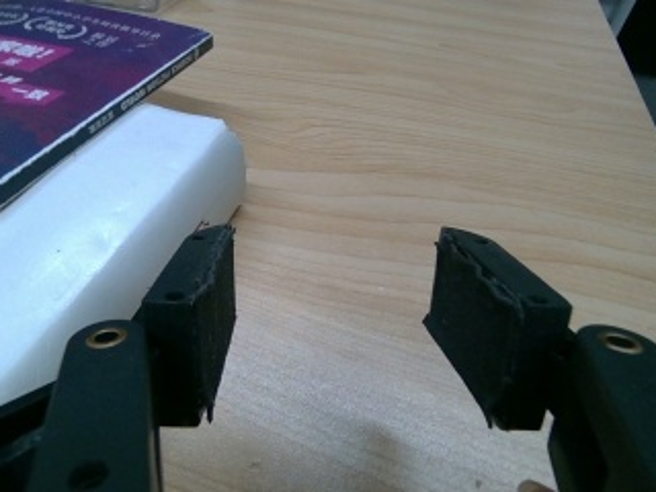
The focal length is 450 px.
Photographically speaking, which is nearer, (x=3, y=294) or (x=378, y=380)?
(x=3, y=294)

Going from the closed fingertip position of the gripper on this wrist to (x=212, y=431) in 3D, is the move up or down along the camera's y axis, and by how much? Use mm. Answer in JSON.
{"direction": "down", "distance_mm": 44}

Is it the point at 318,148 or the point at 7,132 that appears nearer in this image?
the point at 7,132

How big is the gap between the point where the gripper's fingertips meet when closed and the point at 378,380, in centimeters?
4.3

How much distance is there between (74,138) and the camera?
13.5cm

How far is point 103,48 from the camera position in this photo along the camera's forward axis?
17.4cm

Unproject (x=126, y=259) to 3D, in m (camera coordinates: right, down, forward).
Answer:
(-0.054, 0.004, 0.115)

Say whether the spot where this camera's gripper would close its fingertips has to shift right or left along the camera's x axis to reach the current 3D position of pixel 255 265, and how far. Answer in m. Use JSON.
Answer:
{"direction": "left", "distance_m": 0.028}

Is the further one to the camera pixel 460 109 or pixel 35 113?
pixel 460 109

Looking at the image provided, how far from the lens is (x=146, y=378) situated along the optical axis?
0.06 meters

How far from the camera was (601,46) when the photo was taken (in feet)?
1.08

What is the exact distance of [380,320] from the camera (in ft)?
0.49

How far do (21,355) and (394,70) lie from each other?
255 millimetres

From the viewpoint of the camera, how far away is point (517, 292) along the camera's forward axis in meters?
0.07

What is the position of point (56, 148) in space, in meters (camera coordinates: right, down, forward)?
(-0.082, -0.030, 0.129)

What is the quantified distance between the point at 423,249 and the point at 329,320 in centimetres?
5.1

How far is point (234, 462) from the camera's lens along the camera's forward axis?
11.5cm

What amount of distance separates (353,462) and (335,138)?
15.3cm

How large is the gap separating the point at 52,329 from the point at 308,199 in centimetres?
11.4

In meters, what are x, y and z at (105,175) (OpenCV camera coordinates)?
(-0.068, -0.022, 0.131)

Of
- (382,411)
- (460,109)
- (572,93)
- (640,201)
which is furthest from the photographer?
(572,93)

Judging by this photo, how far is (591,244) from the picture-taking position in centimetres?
18.4

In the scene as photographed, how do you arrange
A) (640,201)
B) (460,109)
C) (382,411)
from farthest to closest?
(460,109), (640,201), (382,411)

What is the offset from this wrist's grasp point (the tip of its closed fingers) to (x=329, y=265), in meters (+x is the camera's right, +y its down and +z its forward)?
(-0.001, 0.001, 0.052)

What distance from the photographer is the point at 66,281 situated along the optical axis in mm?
104

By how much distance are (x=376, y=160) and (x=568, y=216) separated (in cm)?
8.6
